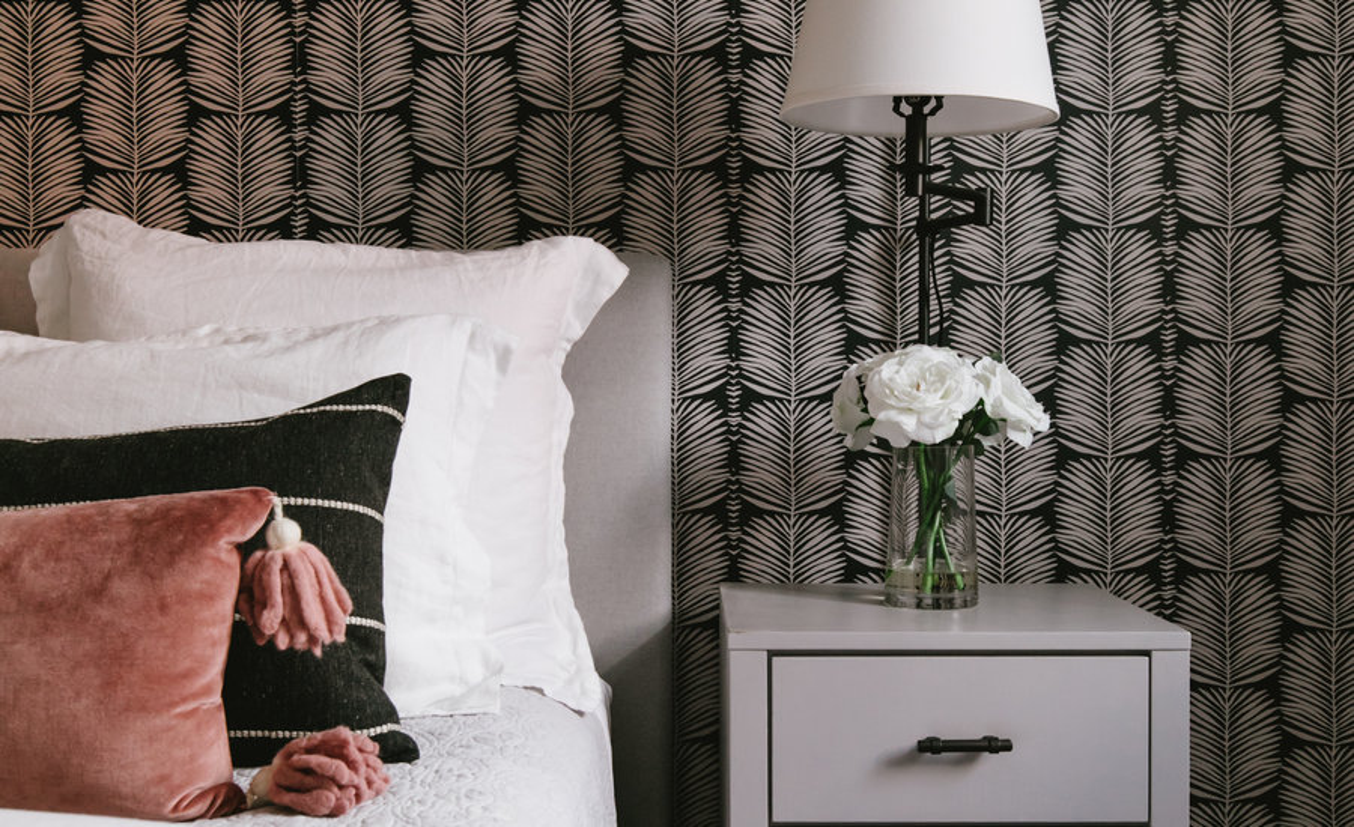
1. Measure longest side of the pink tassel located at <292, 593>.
0.13 meters
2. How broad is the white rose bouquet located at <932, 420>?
0.23 meters
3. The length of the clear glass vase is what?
0.18 meters
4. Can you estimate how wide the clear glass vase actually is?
0.10 meters
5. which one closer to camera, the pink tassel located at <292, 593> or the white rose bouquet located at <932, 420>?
the pink tassel
